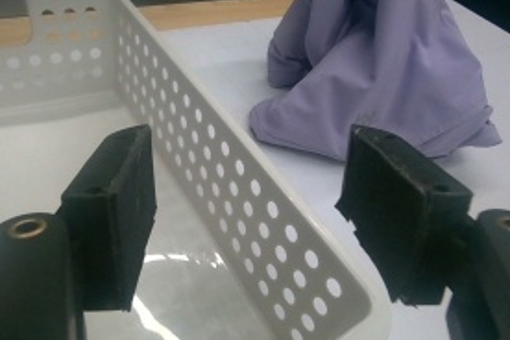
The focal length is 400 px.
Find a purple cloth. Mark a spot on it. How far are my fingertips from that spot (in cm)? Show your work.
Where the fingertips would meet: at (247, 165), depth ≈ 10.8 cm
Purple cloth: at (372, 56), depth ≈ 29.3 cm
Ahead = object depth - fingertip depth = 29.3 - 10.8 = 18.5 cm
Right of the fingertips ≈ 10.0 cm
Down from the fingertips ≈ -8.8 cm
Distance = √(ahead² + right² + down²) = √(18.5² + 10.0² + (-8.8)²) = 22.8 cm
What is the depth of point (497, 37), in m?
0.583
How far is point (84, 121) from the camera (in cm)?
31.5
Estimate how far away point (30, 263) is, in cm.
6.6
